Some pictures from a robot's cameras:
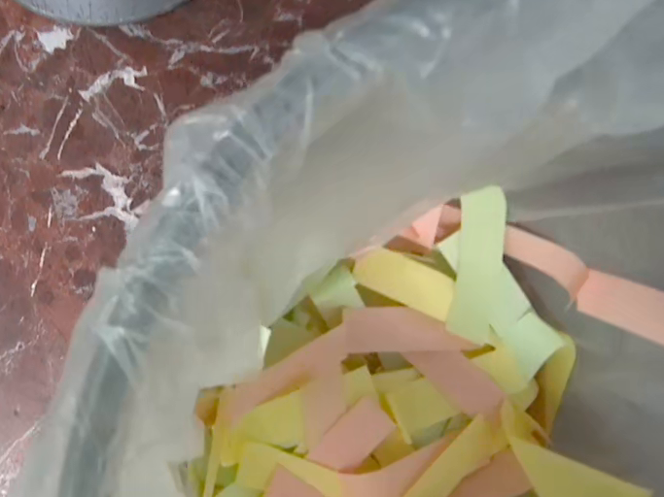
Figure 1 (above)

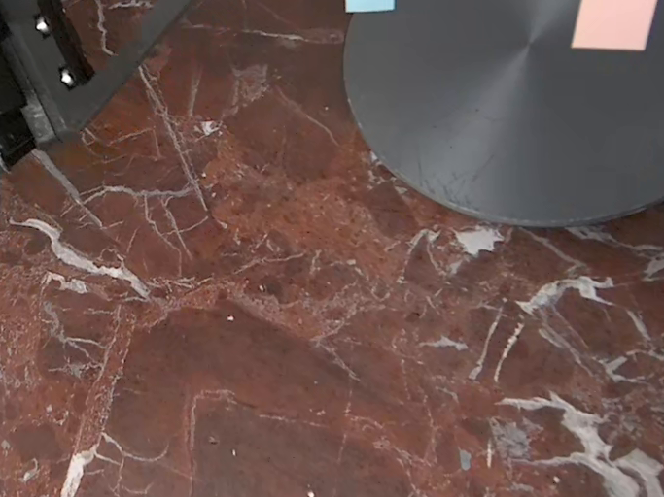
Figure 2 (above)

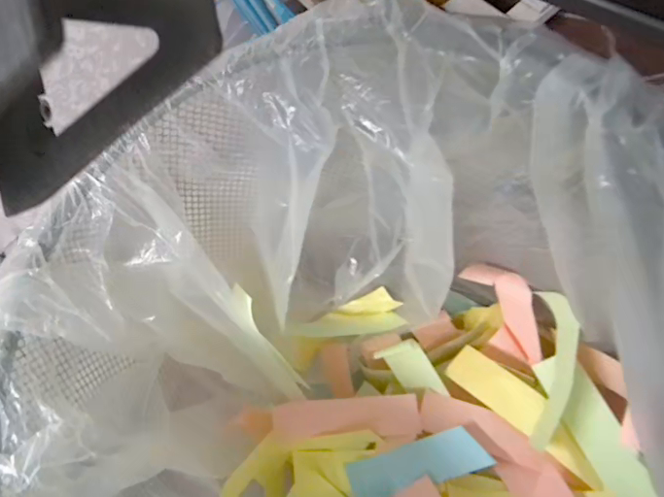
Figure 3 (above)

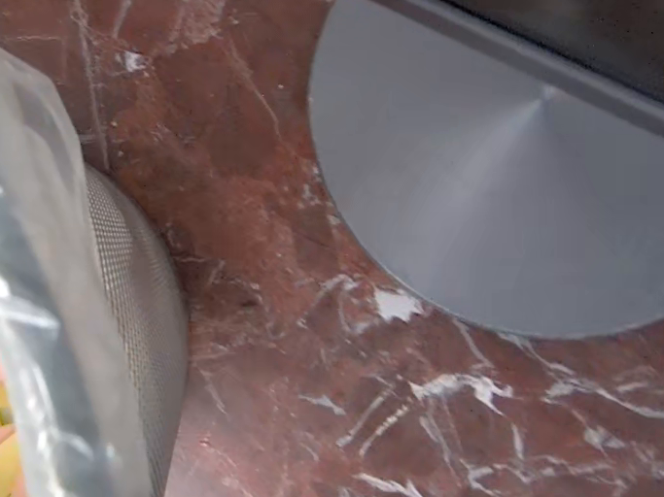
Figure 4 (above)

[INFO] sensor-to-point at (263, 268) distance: 0.34m.
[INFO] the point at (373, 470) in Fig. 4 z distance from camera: 0.36m.
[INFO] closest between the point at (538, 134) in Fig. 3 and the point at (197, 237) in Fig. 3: The point at (538, 134) in Fig. 3.
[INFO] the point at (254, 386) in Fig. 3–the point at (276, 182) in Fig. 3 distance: 0.12m.
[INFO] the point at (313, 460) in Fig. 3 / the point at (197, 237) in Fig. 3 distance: 0.15m.
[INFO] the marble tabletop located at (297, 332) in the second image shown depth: 0.41m.
